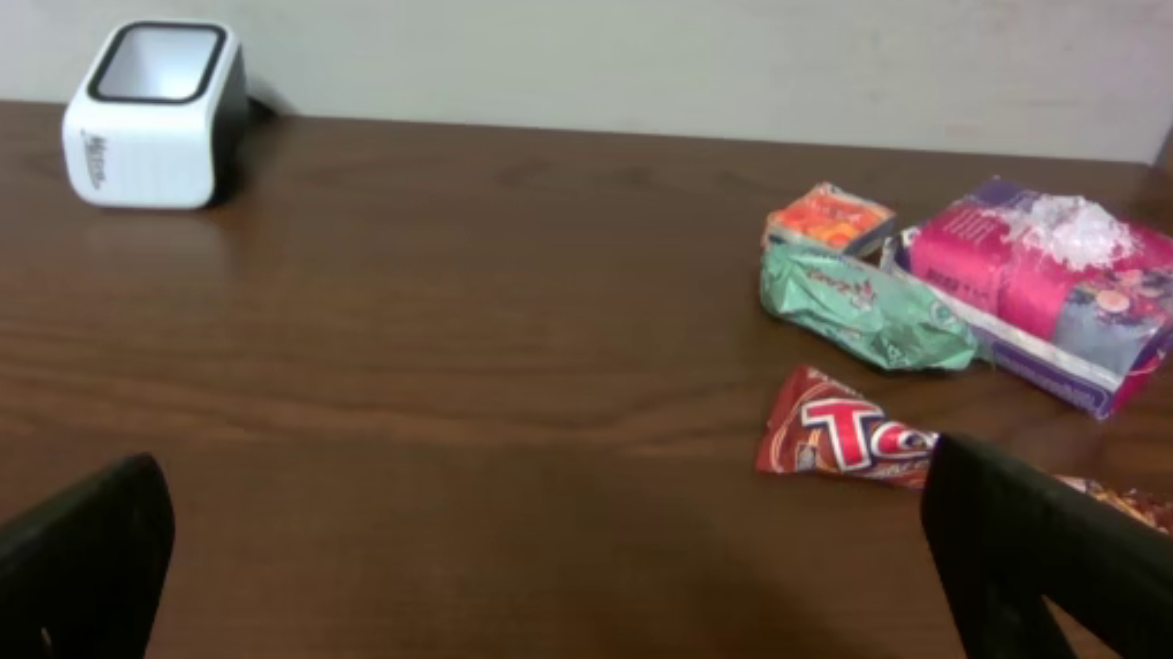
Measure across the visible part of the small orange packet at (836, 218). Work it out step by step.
Real size ≈ 7.1 cm
Edge pixels: (771, 212), (892, 224)
Size in the image = √((892 − 771)² + (224 − 212)²) = 122 px
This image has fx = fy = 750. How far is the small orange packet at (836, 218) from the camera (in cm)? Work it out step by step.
Depth = focal length × real size / size in the image = 750 × 7.1 / 122 = 43.6 cm
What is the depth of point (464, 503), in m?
0.295
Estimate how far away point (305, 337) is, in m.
0.375
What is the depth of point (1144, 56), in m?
0.602
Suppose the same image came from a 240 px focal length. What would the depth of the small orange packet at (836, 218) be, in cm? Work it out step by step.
Depth = focal length × real size / size in the image = 240 × 7.1 / 122 = 14.0 cm
